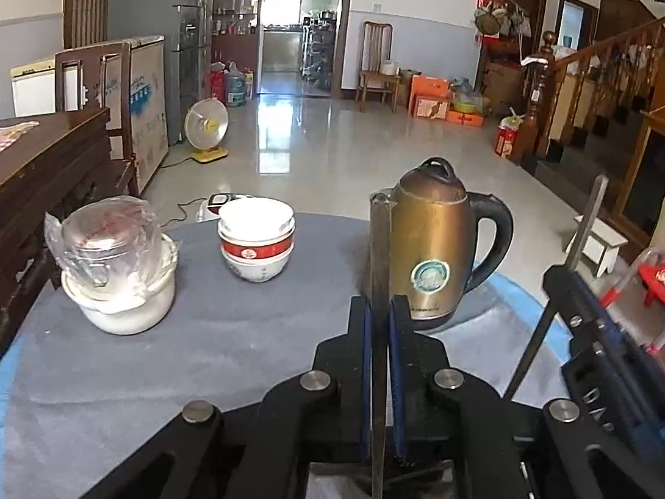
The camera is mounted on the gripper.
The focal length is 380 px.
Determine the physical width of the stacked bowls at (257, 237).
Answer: 11.3 centimetres
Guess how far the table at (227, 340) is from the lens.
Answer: 46.1 centimetres
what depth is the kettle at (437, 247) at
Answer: 47.8 centimetres
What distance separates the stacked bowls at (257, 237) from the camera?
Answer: 51.8 centimetres
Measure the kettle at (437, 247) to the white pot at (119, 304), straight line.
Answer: 41.1 centimetres
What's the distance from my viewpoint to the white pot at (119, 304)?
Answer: 37.3 centimetres
